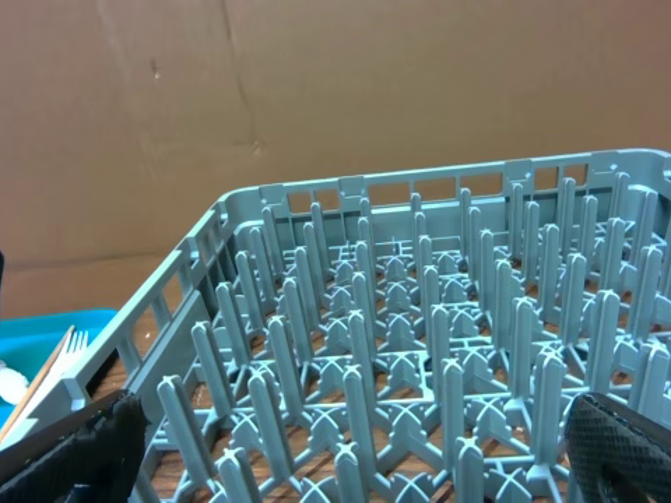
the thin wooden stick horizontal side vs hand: Left.
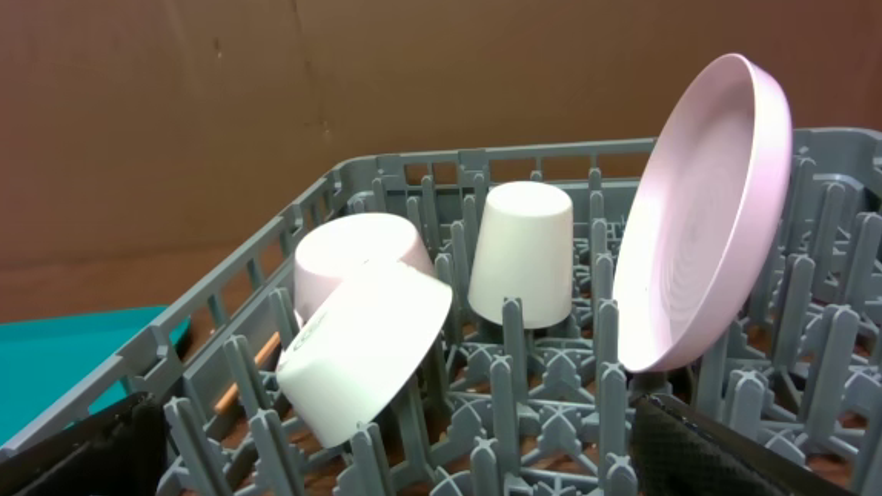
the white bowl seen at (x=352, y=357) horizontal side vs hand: Left.
